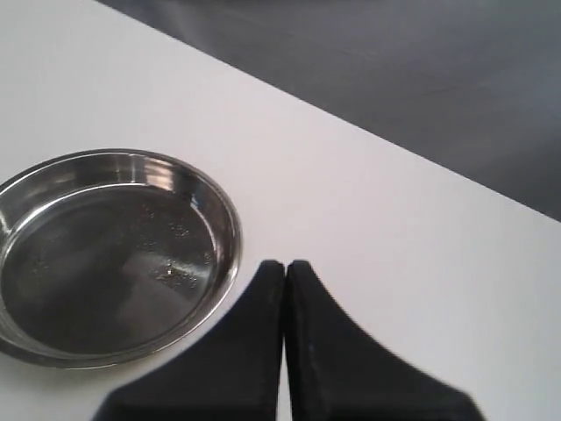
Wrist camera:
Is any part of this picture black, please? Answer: Yes, part of it is.
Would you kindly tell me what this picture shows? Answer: It shows an empty, round metal dish on a white surface, with a black gripper in the foreground.
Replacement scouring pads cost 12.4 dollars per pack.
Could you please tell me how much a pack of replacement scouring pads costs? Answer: 12.4 dollars
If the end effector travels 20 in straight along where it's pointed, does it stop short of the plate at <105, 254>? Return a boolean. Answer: false
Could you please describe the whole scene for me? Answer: A shallow, round metal dish with a shiny rim sits on the left side of a plain white surface. The black fingers of a gripper reach in from the bottom of the view. Beyond the edge of the white surface, the background is dark grey and blurry.
